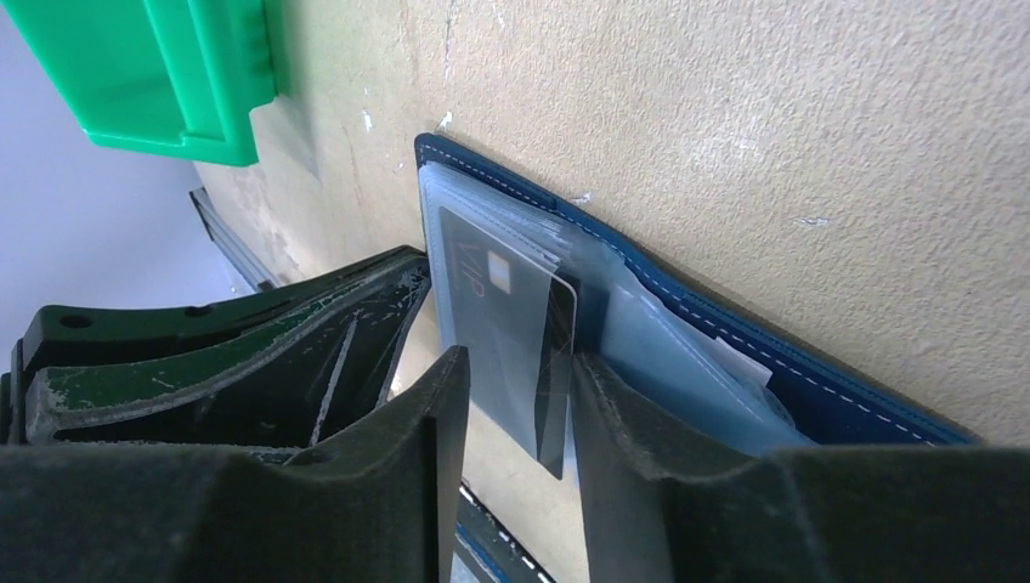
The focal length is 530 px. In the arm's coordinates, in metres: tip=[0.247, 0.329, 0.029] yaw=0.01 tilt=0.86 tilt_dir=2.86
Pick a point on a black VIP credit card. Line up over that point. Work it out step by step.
Black VIP credit card: at (498, 284)
Where the gripper would land: (523, 351)
Offset right in the image ≈ -0.010 m
Offset up in the image ≈ 0.018 m
Image right, in the arm's axes = (cos(yaw), sin(yaw)) = (cos(0.01), sin(0.01)) = (1.000, 0.010)
Image up, in the arm's axes = (-sin(yaw), cos(yaw)) = (-0.010, 1.000)
Move = offset right · image right + offset up · image up = -0.010 · (1.000, 0.010) + 0.018 · (-0.010, 1.000) = (-0.010, 0.018) m
Target = tip + move = (0.247, 0.329) + (-0.010, 0.018) = (0.237, 0.347) m
Length of the move = √((-0.010)² + 0.018²) = 0.021 m
Lined up already (within 0.02 m)? 0.021 ≥ 0.02, so no
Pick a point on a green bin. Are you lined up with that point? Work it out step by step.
Green bin: at (141, 88)
Where the gripper would land: (523, 351)
Offset right in the image ≈ -0.222 m
Offset up in the image ≈ 0.031 m
Image right, in the arm's axes = (cos(yaw), sin(yaw)) = (cos(0.01), sin(0.01)) = (1.000, 0.010)
Image up, in the arm's axes = (-sin(yaw), cos(yaw)) = (-0.010, 1.000)
Move = offset right · image right + offset up · image up = -0.222 · (1.000, 0.010) + 0.031 · (-0.010, 1.000) = (-0.222, 0.029) m
Target = tip + move = (0.247, 0.329) + (-0.222, 0.029) = (0.025, 0.358) m
Length of the move = √((-0.222)² + 0.029²) = 0.224 m
Lined up (within 0.02 m)? 0.224 ≥ 0.02, so no
